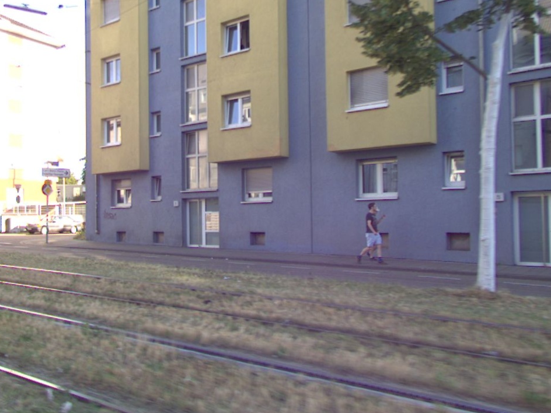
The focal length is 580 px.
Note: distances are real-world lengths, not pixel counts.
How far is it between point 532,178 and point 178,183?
43.0 ft

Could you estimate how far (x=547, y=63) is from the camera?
17.1 metres

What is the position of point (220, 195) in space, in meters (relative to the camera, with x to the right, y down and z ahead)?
(-2.19, -0.42, 23.02)

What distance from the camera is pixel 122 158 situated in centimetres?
2540

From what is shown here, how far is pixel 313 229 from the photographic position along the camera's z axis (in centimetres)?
2073

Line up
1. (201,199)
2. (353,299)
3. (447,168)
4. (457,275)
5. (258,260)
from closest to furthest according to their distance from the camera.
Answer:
(353,299) < (457,275) < (447,168) < (258,260) < (201,199)

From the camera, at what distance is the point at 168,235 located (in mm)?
24514

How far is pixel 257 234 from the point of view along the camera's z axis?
72.2ft

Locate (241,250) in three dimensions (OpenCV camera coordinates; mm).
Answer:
(-1347, 1631, 22396)

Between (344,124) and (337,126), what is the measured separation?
25cm

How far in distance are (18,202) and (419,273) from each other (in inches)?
1226

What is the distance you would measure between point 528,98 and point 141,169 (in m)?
14.8

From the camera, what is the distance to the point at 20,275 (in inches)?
438

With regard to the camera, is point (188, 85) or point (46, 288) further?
point (188, 85)

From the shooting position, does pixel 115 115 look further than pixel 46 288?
Yes

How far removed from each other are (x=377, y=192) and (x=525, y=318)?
620 inches

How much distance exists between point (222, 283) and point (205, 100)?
558 inches

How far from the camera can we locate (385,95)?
18911 mm

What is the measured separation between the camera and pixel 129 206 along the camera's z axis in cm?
2632

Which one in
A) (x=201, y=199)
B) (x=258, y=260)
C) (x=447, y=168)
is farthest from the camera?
(x=201, y=199)

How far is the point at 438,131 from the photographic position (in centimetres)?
1837

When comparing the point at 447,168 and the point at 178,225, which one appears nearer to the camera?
the point at 447,168

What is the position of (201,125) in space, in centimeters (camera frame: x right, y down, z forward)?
(-305, -323, 2363)
